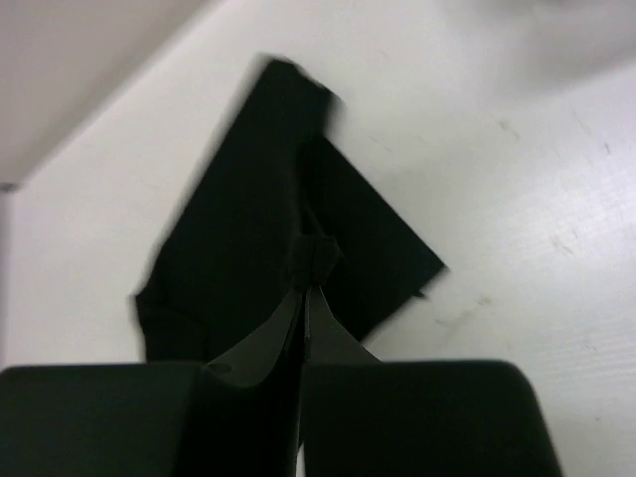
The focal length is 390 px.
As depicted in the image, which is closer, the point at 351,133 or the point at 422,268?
the point at 422,268

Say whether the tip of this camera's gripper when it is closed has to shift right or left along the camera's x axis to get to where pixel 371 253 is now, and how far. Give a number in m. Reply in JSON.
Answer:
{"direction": "right", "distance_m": 0.045}

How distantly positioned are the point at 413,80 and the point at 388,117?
0.116 ft

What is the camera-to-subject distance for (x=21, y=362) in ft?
2.056

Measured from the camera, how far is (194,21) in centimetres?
50.3

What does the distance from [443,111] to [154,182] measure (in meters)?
0.364

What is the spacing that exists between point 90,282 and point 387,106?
468 millimetres

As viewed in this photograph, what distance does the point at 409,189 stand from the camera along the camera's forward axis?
0.309 m

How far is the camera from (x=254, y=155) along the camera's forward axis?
0.391 meters

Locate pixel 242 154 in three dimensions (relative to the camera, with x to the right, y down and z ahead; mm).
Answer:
(-79, -90, 401)

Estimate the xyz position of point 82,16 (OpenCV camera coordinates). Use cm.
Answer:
(-32.2, -30.7, 52.5)

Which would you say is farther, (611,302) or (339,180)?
(339,180)

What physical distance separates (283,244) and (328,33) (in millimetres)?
210

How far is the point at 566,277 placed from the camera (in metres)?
0.244

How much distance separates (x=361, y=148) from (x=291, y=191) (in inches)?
2.85

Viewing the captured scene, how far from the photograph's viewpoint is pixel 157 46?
0.543 m

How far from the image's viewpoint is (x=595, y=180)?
24.3cm

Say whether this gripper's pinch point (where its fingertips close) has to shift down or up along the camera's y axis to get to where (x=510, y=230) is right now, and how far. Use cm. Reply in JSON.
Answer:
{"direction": "up", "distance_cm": 2.7}

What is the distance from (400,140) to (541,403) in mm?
212

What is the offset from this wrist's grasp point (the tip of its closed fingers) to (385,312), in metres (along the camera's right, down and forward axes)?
(0.055, 0.035, 0.150)

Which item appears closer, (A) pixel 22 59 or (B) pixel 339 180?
(B) pixel 339 180

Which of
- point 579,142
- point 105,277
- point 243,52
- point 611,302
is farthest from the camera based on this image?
point 105,277

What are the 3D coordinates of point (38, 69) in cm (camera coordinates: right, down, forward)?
(-42.7, -26.2, 58.5)

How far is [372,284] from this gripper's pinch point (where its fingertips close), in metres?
0.162

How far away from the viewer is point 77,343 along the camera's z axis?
1.784 ft

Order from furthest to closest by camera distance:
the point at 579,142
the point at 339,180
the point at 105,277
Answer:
the point at 105,277 → the point at 339,180 → the point at 579,142

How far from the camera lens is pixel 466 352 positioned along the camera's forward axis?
0.270 meters
